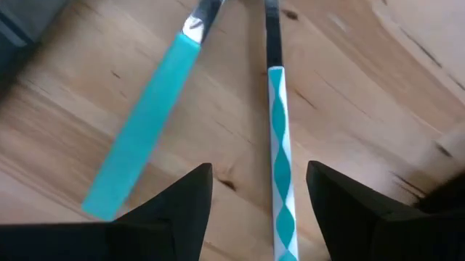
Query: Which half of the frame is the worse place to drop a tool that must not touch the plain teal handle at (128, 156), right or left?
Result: Left.
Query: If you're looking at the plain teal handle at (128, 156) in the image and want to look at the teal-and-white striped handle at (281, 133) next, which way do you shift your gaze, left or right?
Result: Right.
